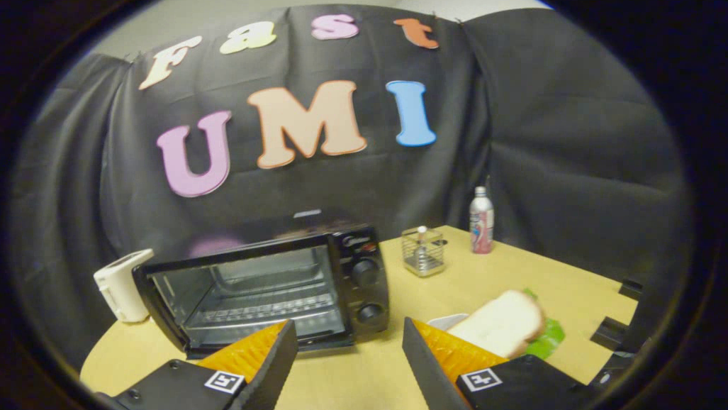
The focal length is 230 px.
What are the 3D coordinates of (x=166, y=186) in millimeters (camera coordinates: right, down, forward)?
(-684, -105, 592)

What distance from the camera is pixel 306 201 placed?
2.418 feet

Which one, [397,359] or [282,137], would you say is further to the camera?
[282,137]

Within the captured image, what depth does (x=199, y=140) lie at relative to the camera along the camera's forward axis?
24.11 inches

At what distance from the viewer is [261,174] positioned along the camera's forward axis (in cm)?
68.7

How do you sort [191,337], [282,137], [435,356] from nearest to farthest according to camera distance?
[435,356] → [191,337] → [282,137]

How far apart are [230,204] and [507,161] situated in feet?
3.602

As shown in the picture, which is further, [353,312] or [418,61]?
[418,61]

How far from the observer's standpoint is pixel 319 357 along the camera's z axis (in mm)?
254

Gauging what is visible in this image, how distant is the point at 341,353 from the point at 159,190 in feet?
2.710

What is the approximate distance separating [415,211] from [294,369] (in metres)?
0.716

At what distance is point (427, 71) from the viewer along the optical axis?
0.807 metres

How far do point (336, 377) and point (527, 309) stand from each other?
0.242 m

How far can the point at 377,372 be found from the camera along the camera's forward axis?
218 millimetres

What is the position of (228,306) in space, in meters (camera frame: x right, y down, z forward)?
(-0.246, 0.202, 0.330)

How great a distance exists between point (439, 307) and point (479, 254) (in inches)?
10.93

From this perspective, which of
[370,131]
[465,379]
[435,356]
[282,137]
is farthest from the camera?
[370,131]

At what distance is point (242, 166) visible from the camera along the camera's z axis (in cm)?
66.6

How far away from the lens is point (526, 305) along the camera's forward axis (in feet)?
0.514

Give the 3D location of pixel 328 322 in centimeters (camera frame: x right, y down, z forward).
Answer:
(-5.1, 19.3, 29.3)

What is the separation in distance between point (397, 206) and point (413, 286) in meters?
0.427

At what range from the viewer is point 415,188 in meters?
0.844

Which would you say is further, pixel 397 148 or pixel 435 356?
pixel 397 148
